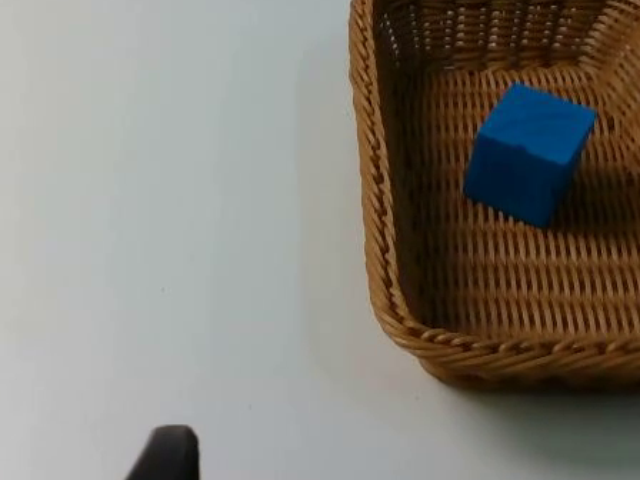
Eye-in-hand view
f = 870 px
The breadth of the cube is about 2.1 inches.
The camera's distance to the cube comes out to 18.7 inches.
